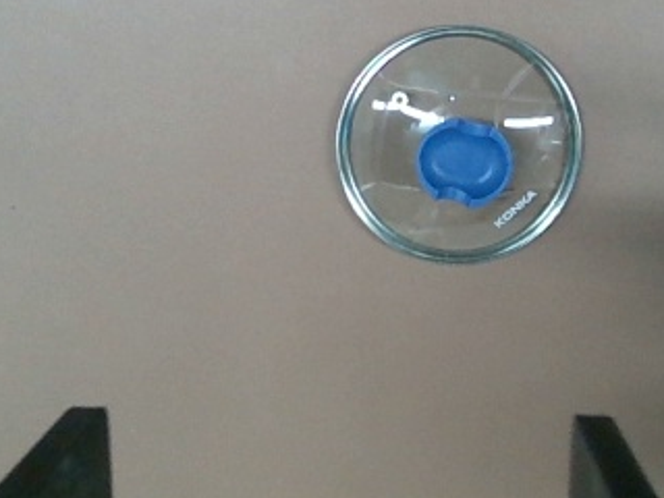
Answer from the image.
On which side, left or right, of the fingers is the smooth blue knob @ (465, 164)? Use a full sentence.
The smooth blue knob @ (465, 164) is positioned to the gripper's right.
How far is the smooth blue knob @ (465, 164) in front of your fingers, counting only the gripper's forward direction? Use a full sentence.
Looking down the gripper's axis, the fingertips are behind the smooth blue knob @ (465, 164) by 35.9 centimeters.
